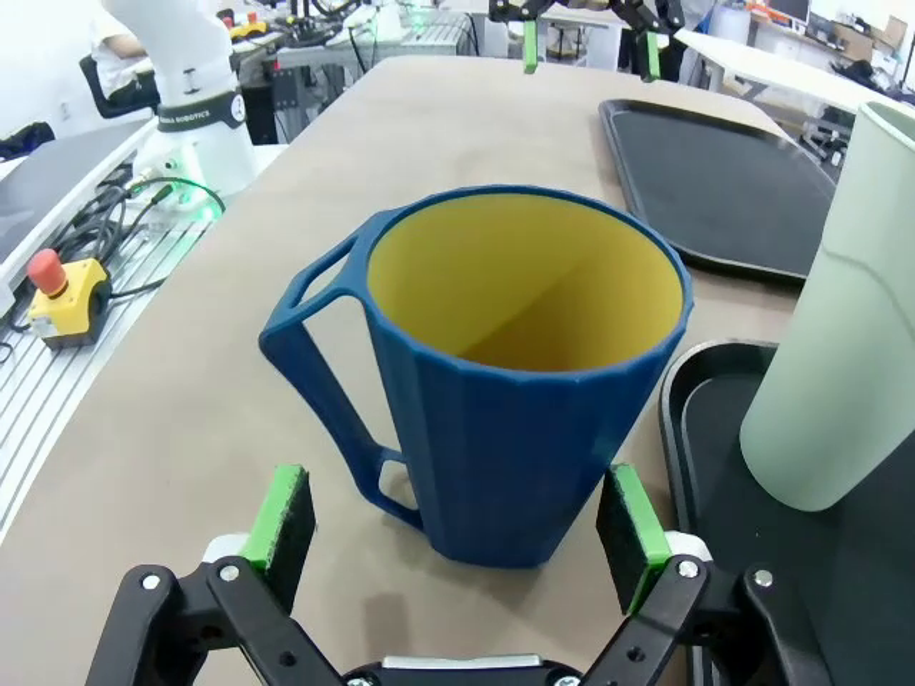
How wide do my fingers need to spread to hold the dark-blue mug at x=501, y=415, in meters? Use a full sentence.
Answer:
The real-world width of the dark-blue mug at x=501, y=415 is close to 0.091 m.
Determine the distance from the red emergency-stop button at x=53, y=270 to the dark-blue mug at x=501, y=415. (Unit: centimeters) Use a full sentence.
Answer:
Between the red emergency-stop button at x=53, y=270 and the dark-blue mug at x=501, y=415, the distance is 52.5 cm.
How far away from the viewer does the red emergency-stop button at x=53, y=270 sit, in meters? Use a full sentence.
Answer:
The red emergency-stop button at x=53, y=270 sits 0.403 m from the camera.
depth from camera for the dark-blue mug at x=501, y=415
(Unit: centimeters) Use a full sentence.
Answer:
The distance from the camera to the dark-blue mug at x=501, y=415 is 9.9 cm.
